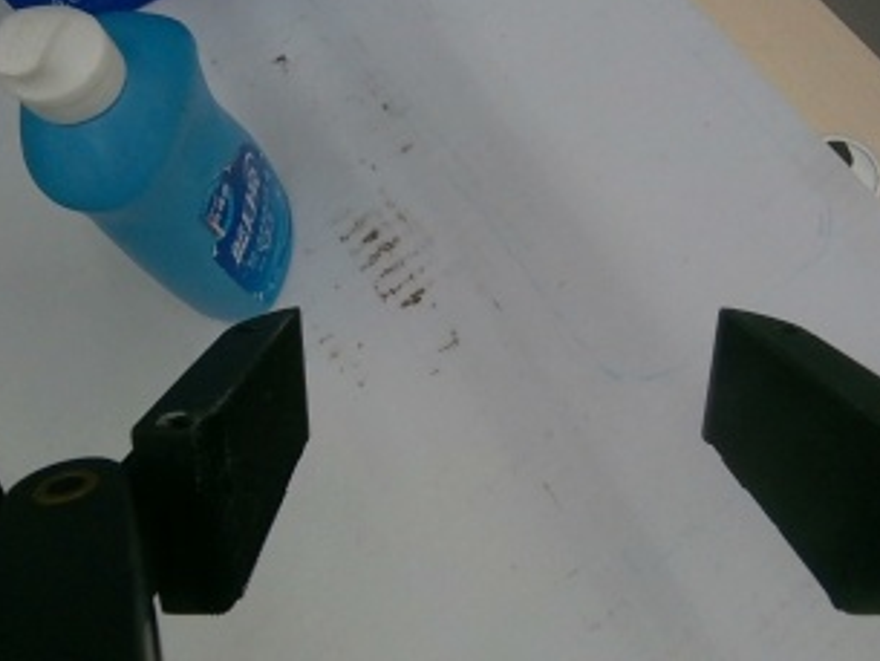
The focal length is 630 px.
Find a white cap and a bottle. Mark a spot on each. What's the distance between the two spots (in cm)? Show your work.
White cap: pixel (56, 59), depth ≈ 17.3 cm
Bottle: pixel (142, 157), depth ≈ 20.1 cm
Gap in the image plane ≈ 2.3 cm
Depth gap = 20.1 - 17.3 = 2.8 cm
Total distance = √(gap in the image plane² + depth gap²) = √(2.3² + 2.8²) = 3.6 cm
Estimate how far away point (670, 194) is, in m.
0.374
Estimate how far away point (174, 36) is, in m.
0.219
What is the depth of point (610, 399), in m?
0.342
